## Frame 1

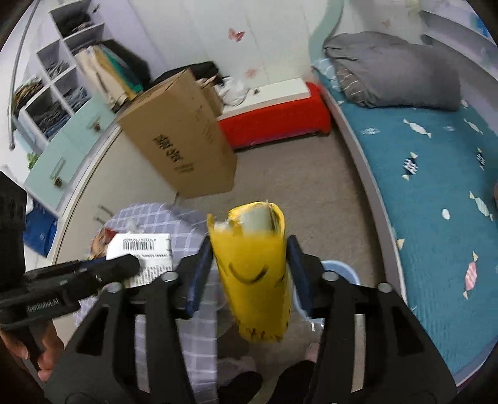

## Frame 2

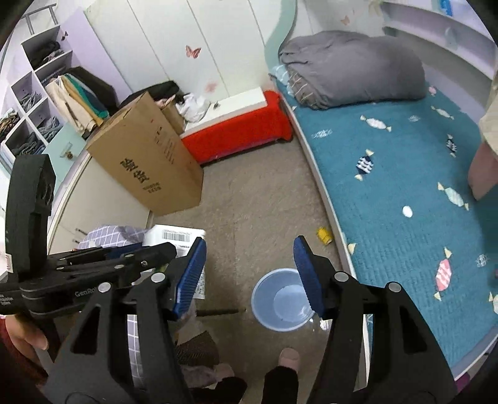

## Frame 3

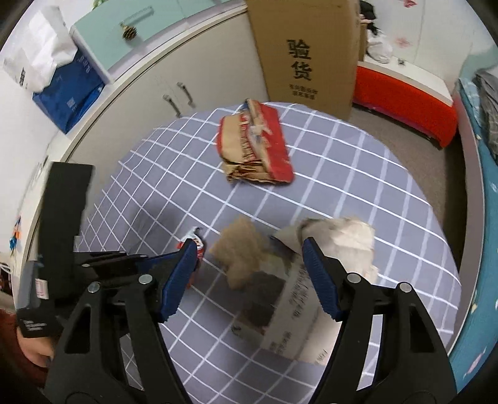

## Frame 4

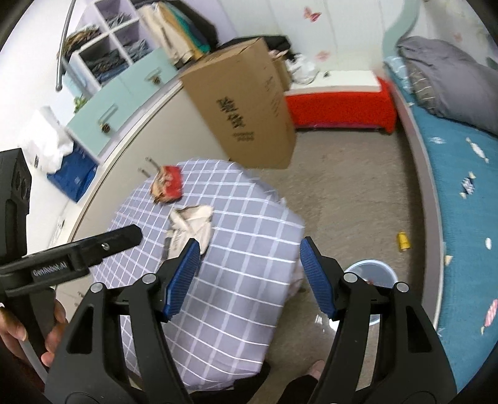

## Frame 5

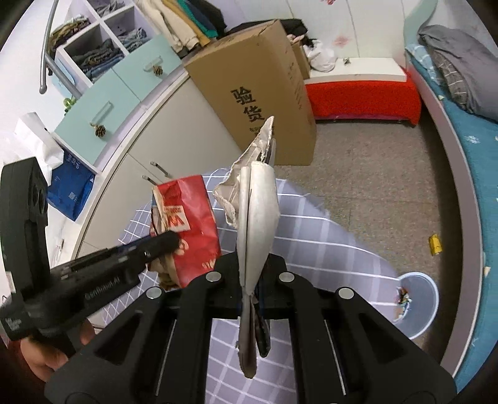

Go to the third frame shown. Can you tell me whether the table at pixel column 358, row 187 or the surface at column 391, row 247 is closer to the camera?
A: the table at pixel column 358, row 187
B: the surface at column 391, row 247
B

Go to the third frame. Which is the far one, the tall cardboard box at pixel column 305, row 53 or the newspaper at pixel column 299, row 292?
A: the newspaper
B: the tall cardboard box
B

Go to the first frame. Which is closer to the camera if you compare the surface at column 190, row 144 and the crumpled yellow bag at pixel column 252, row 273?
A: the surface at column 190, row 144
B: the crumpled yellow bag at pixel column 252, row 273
B

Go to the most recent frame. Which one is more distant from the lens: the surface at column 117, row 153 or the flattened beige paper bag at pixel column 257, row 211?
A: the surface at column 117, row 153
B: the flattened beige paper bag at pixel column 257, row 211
A

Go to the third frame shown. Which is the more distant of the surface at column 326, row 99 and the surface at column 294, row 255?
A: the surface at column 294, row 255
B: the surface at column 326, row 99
B

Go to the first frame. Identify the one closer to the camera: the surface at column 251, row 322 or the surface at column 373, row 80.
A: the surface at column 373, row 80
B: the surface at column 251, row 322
B

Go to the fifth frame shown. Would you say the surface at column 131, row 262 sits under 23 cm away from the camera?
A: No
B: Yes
B

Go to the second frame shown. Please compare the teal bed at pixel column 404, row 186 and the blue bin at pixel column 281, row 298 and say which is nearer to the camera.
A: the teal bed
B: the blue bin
A

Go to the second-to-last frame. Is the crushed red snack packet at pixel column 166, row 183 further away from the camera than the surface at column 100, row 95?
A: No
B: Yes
A

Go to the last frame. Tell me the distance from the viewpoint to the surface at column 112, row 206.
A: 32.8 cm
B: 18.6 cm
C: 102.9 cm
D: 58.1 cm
D

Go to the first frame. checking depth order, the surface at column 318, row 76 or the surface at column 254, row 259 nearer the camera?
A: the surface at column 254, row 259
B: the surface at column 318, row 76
A

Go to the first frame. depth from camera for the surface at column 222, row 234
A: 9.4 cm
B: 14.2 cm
A

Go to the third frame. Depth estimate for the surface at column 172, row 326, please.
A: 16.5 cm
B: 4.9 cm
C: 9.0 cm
A

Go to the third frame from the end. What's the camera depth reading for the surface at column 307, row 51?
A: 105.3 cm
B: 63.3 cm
B

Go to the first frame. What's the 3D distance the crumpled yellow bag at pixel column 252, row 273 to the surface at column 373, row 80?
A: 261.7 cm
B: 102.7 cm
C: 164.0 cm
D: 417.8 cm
B

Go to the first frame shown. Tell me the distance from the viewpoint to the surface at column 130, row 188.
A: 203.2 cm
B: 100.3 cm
B

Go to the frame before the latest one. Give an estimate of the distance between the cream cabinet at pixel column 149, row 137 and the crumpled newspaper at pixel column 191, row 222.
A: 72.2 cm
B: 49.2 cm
A

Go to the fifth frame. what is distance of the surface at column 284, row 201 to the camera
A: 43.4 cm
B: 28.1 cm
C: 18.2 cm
B

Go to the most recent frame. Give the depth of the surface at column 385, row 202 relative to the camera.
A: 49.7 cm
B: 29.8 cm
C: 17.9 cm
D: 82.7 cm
D

